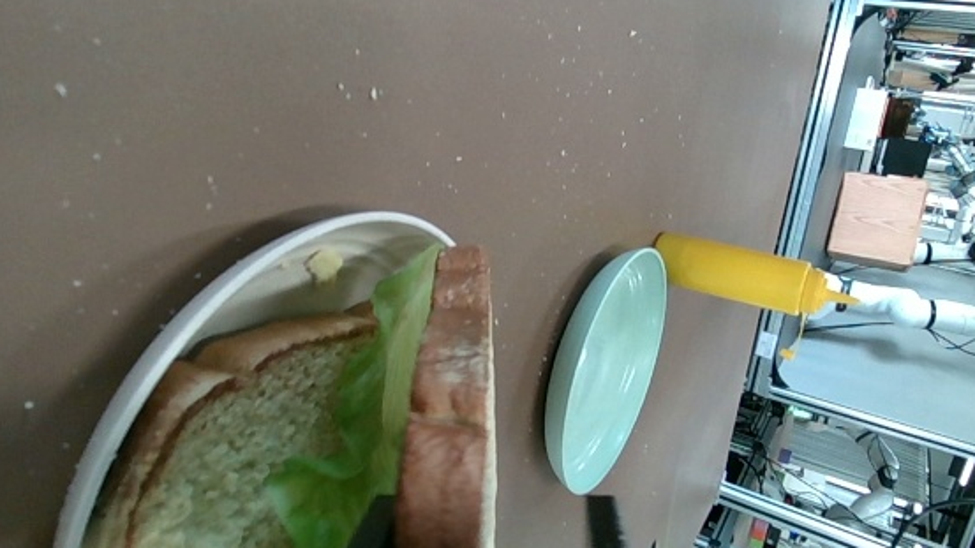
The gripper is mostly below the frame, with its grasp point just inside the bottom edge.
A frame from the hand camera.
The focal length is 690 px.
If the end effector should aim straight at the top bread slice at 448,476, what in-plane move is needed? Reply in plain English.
You'd go 0.8 centimetres to the left and 2.3 centimetres up.
